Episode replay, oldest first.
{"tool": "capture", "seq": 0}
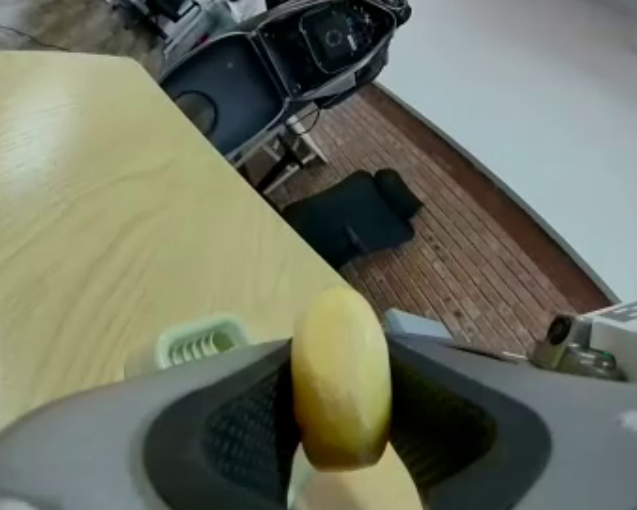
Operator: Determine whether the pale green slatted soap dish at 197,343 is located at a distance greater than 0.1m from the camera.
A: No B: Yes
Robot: B: Yes
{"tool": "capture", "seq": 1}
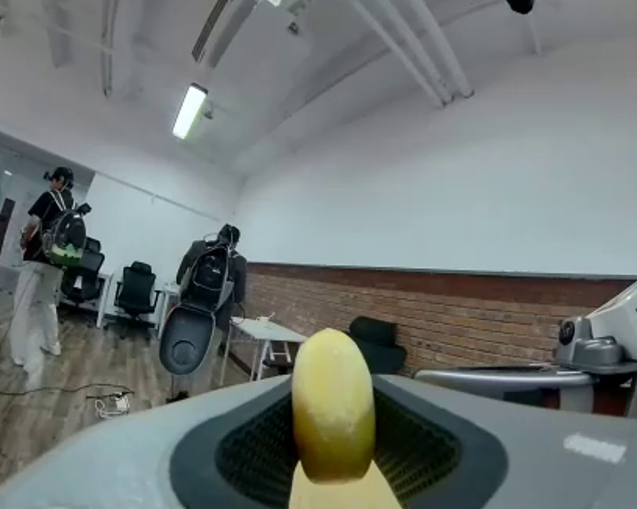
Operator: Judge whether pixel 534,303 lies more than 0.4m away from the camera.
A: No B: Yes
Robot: B: Yes
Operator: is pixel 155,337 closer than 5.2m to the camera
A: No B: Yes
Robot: B: Yes
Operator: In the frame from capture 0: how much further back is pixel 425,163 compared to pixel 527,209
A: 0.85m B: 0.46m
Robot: B: 0.46m
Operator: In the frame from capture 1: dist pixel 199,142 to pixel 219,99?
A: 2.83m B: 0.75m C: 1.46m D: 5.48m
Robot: C: 1.46m
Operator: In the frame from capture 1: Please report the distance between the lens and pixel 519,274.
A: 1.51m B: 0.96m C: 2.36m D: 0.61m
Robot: B: 0.96m
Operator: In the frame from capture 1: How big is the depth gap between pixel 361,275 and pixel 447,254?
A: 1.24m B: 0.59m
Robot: B: 0.59m
